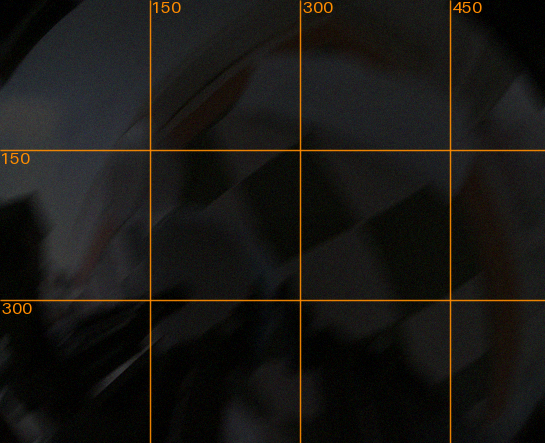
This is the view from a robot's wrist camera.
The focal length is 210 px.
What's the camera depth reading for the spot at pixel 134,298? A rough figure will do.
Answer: 11 inches
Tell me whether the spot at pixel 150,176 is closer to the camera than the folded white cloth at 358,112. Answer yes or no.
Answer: No
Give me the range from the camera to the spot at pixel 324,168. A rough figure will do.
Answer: 6 inches
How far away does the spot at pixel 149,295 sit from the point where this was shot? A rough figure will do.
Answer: 6 inches
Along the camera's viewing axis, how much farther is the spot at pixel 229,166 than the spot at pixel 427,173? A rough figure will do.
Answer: 3 inches
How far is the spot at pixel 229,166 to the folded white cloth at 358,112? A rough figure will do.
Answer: 5 inches
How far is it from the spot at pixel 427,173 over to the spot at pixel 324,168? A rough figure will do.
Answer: 3 inches
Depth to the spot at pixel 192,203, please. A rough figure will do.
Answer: 8 inches
